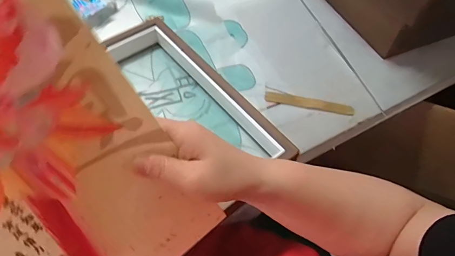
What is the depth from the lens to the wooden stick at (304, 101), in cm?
56.1
